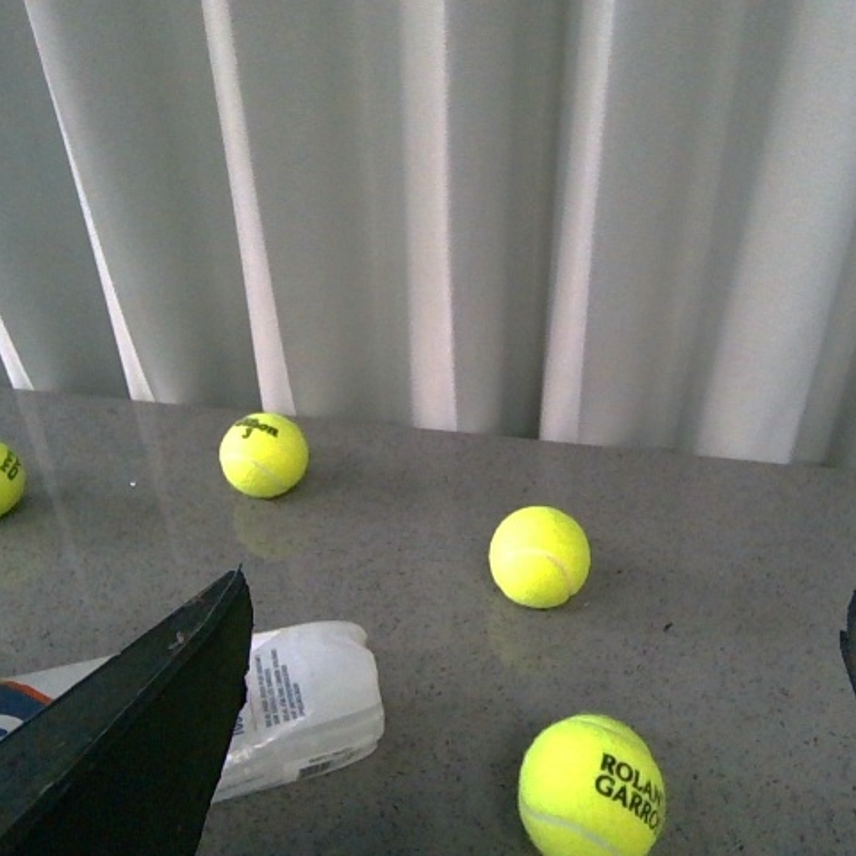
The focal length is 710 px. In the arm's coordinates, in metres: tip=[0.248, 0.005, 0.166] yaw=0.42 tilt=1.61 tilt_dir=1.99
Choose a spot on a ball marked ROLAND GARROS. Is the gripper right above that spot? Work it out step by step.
Ball marked ROLAND GARROS: pixel (591, 789)
Going straight down, the gripper lands: below the picture
Gap right in the picture ≈ 0.036 m
Gap up in the picture ≈ 0.118 m
Picture right, in the arm's axes = (cos(yaw), sin(yaw)) = (cos(0.42), sin(0.42)) = (0.913, 0.408)
Picture up, in the arm's axes = (-sin(yaw), cos(yaw)) = (-0.408, 0.913)
Move = gap right × picture right + gap up × picture up = 0.036 × (0.913, 0.408) + 0.118 × (-0.408, 0.913) = (-0.015, 0.122) m
Target = tip + move = (0.248, 0.005) + (-0.015, 0.122) = (0.233, 0.127) m
Distance to move = √((-0.015)² + 0.122²) = 0.123 m
Lined up (within 0.02 m)? 0.123 ≥ 0.02, so no
